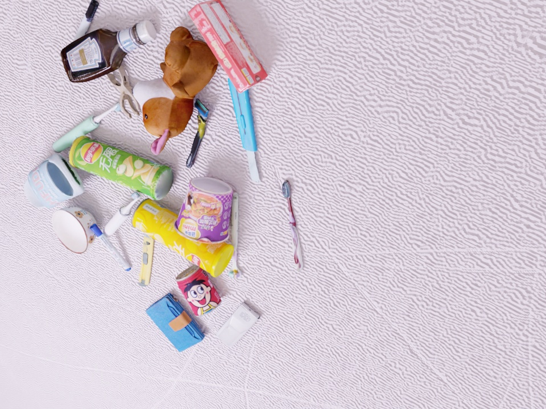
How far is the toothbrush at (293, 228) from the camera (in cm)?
96.8
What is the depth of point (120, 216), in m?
1.102
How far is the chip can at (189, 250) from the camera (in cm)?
105.2
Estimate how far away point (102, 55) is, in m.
0.947
